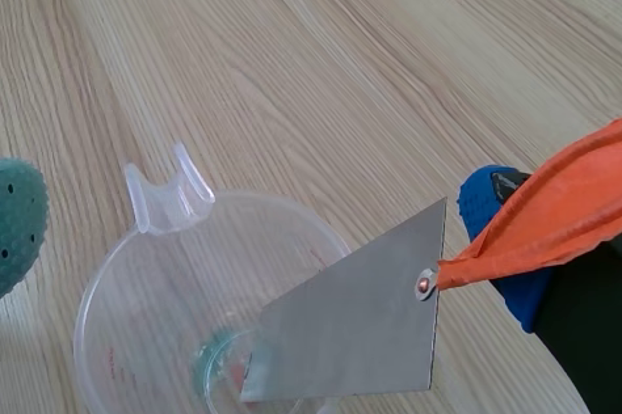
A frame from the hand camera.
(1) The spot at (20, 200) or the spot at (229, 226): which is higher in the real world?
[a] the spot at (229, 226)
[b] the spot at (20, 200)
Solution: b
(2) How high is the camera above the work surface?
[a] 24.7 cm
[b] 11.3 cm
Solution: a
